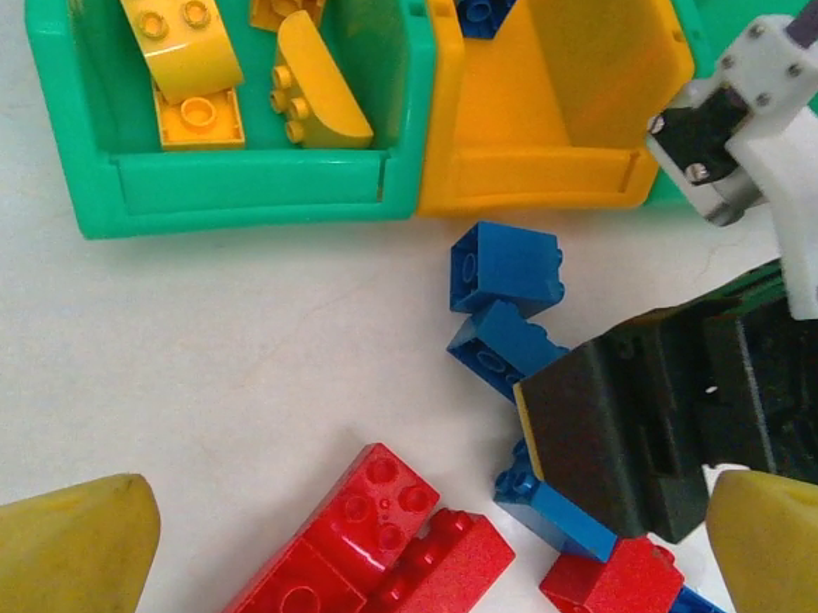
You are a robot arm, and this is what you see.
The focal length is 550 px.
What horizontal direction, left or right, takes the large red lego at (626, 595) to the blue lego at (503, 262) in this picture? left
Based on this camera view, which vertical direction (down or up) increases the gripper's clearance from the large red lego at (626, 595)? up
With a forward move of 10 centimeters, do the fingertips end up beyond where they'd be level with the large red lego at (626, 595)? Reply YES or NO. YES
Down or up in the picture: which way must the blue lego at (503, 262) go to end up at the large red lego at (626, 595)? down
